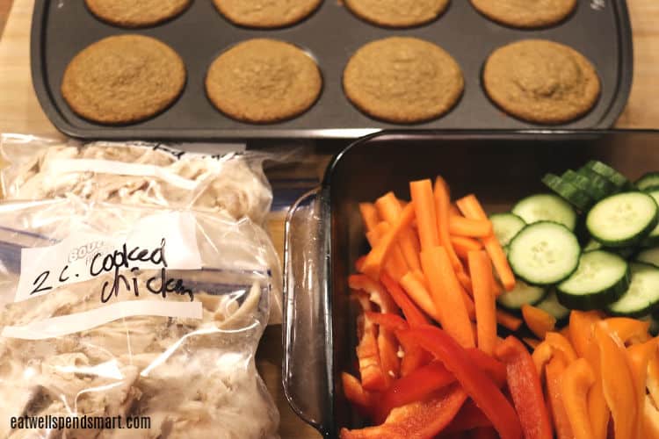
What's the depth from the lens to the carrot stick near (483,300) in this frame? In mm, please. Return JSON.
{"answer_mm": 461}

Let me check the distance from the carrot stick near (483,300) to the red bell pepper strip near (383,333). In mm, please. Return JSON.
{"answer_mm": 53}

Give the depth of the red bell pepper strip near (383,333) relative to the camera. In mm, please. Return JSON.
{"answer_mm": 462}

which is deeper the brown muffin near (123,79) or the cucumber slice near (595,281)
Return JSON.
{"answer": "brown muffin"}

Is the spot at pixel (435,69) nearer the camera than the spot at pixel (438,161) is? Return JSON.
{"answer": false}

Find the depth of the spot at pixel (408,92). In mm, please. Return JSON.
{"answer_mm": 580}

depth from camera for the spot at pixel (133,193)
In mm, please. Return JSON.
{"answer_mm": 500}

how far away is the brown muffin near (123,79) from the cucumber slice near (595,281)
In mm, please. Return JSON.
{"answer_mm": 315}

